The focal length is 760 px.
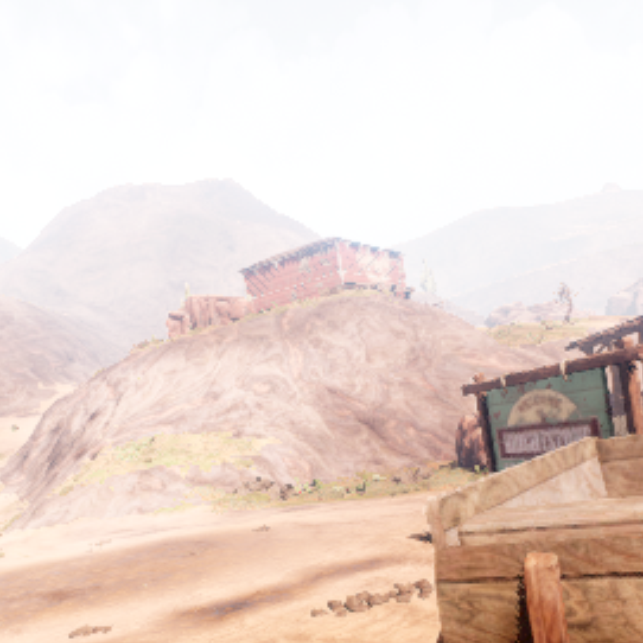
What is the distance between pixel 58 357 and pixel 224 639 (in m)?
63.0

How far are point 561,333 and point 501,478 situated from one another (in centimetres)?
4165

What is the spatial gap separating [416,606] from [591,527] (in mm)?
5133

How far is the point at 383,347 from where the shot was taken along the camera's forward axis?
3372cm

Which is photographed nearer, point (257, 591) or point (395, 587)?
point (395, 587)

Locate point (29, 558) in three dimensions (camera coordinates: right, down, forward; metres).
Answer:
(-7.58, 6.18, 18.56)

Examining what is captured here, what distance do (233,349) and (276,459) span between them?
8.90m

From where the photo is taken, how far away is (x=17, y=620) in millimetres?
10296

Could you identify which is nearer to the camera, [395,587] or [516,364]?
[395,587]

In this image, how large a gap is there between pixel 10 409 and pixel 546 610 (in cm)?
5971

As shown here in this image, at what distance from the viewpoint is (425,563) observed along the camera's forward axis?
9.65m

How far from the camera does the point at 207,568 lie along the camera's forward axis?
1237cm

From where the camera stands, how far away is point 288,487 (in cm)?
2322

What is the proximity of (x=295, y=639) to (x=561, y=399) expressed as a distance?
4203 millimetres

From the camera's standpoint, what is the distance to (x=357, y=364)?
3285cm

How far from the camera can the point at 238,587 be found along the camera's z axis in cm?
1001

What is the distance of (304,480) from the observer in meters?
25.9

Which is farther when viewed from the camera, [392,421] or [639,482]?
[392,421]

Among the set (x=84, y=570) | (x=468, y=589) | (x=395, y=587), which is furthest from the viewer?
(x=84, y=570)

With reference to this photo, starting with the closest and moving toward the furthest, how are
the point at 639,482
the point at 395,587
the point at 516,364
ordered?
the point at 639,482, the point at 395,587, the point at 516,364

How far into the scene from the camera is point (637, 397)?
25.5ft

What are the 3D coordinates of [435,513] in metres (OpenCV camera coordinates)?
(0.44, 0.76, 2.88)

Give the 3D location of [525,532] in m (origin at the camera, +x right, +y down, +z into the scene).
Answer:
(0.77, 0.80, 2.78)
